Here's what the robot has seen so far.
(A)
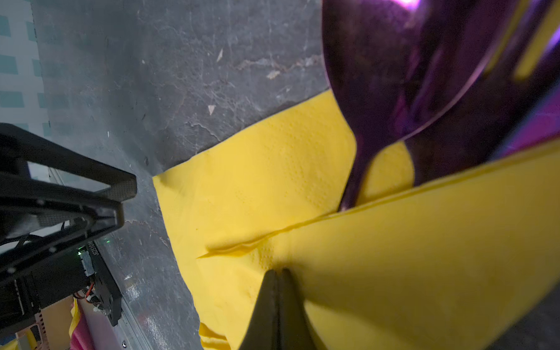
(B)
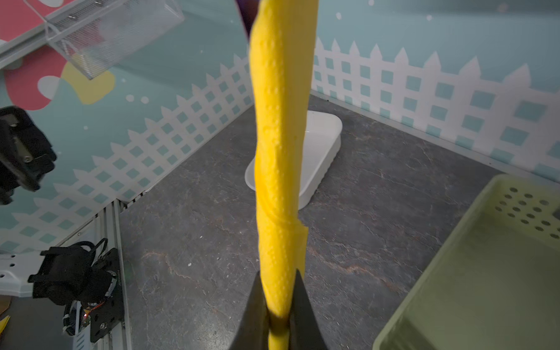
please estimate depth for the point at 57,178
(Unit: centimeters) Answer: 60.8 centimeters
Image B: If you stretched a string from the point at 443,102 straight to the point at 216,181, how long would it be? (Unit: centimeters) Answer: 56.8 centimeters
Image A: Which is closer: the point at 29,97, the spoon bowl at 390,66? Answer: the spoon bowl at 390,66
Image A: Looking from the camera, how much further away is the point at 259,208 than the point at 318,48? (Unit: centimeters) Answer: 2.7 centimeters
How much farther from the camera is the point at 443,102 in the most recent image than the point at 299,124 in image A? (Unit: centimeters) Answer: 34.2 centimeters
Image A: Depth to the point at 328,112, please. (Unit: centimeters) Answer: 6.9 centimeters
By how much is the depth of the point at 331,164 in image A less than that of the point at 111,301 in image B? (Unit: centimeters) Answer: 41.4 centimeters
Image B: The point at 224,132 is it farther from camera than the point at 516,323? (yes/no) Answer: yes
